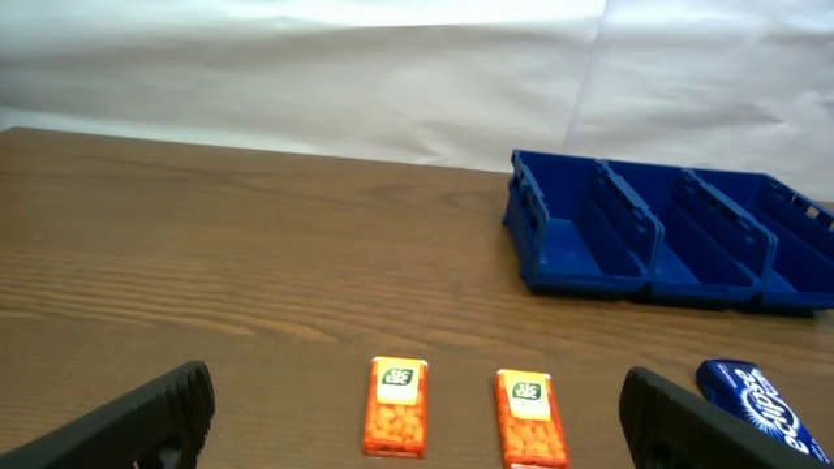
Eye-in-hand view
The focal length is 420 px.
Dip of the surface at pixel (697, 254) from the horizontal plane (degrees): 89
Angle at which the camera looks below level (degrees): 32
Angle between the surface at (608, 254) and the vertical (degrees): 1
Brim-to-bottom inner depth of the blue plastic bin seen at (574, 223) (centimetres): 8.1
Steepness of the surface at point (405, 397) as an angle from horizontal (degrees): 2
